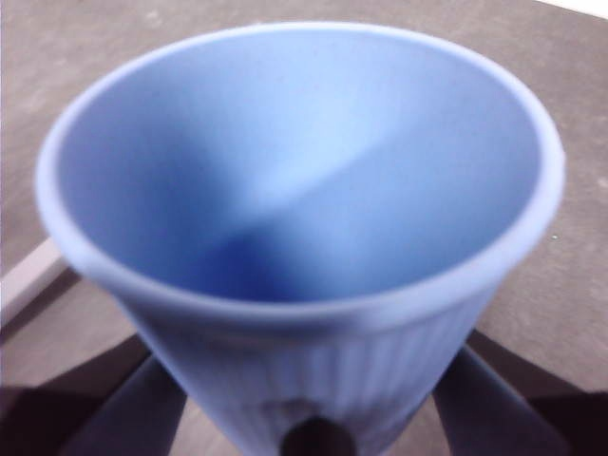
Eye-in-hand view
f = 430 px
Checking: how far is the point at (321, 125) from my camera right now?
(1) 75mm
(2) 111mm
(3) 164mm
2
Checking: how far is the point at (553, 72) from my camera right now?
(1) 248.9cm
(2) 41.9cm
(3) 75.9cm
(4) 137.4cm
2
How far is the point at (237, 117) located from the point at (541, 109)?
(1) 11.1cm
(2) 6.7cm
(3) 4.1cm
2
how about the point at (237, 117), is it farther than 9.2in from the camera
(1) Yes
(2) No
2
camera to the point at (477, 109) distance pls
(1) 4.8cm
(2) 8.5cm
2
